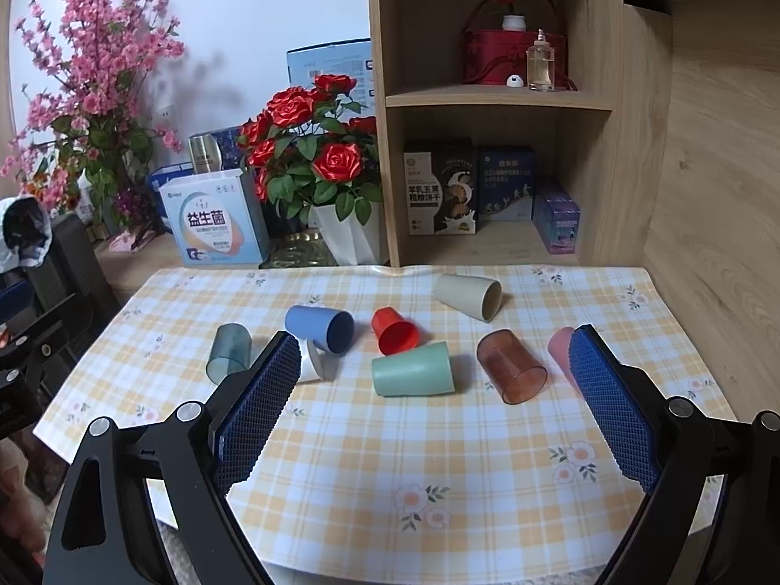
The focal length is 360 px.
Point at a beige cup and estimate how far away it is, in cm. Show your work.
Position in the image: (474, 295)
Endpoints: (434, 283), (500, 304)
Apparent span = √((500 − 434)² + (304 − 283)²) = 69 px
True span ≈ 12.3 cm
Depth = focal length × true span / apparent span = 360 × 12.3 / 69 = 64.2 cm
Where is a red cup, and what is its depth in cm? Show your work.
Position in the image: (396, 335)
Endpoints: (376, 335), (413, 323)
Apparent span = √((413 − 376)² + (335 − 323)²) = 39 px
True span ≈ 6.0 cm
Depth = focal length × true span / apparent span = 360 × 6.0 / 39 = 55.4 cm
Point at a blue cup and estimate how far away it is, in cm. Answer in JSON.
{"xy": [331, 330], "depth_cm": 53.7}
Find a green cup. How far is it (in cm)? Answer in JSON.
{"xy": [415, 372], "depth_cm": 45.0}
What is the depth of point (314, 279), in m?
0.740
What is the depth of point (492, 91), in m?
0.625
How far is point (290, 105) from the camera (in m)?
0.542
